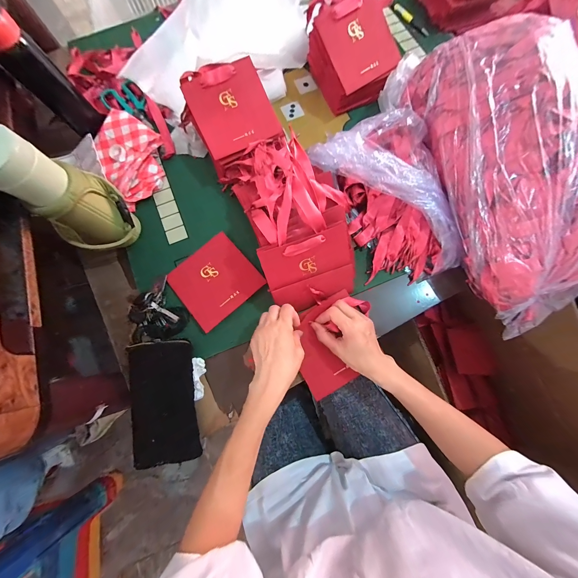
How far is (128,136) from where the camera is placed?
49.7cm

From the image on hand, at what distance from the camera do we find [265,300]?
1.539 ft

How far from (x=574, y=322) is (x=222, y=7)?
964 millimetres

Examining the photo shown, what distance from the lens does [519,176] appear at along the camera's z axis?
365 millimetres

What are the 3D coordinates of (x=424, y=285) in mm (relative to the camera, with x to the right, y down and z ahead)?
(245, -7, 443)

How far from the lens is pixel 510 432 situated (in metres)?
0.672

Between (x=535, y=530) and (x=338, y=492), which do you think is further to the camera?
(x=338, y=492)

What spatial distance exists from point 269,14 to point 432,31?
42.6 cm

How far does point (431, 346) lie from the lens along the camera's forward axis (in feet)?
2.585

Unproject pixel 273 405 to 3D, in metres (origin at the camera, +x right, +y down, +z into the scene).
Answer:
(-0.019, 0.150, 0.314)

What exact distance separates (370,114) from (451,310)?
0.675m

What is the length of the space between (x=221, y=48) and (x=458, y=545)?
0.902 metres

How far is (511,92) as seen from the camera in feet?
1.214

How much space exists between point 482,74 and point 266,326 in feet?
1.699

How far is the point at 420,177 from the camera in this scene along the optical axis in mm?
398

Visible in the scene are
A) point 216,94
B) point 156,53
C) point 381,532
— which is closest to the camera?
point 381,532

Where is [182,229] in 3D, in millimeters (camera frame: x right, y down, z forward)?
(-214, -120, 490)

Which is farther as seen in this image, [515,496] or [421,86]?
[421,86]

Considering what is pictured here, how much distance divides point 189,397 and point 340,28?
725mm

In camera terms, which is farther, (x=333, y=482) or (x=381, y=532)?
(x=333, y=482)

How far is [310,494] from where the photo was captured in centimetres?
41.4

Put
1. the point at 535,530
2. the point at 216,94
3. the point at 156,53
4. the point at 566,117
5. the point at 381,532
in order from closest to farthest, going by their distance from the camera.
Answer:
the point at 535,530 → the point at 381,532 → the point at 566,117 → the point at 216,94 → the point at 156,53

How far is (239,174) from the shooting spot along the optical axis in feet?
1.545
